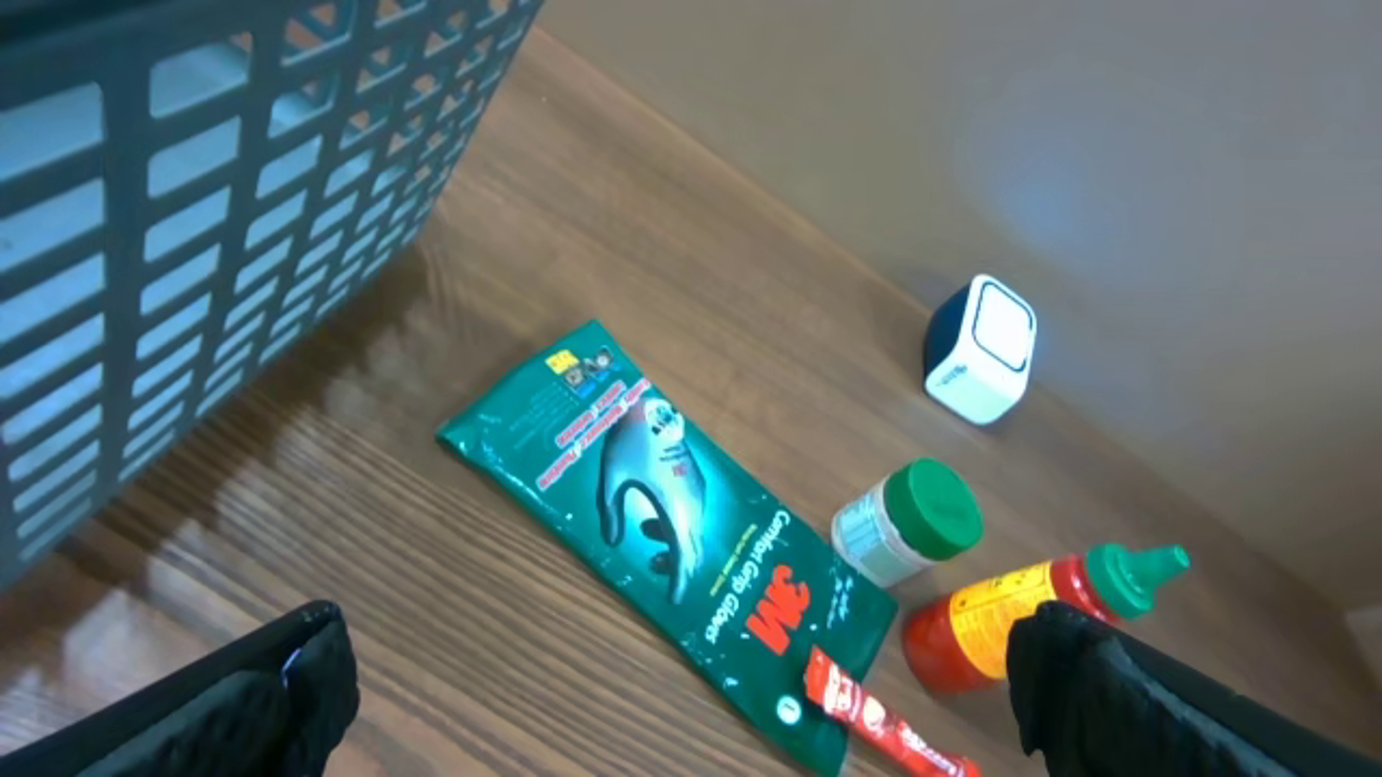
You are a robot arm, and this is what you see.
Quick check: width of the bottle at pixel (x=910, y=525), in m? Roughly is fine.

Around 0.06 m.

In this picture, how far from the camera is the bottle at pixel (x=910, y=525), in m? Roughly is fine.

Around 0.44 m.

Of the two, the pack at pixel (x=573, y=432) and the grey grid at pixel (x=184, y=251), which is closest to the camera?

The grey grid.

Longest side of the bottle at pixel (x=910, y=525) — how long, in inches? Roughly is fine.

Around 4 in.

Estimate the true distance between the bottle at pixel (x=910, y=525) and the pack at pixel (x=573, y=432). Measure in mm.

Around 219 mm.

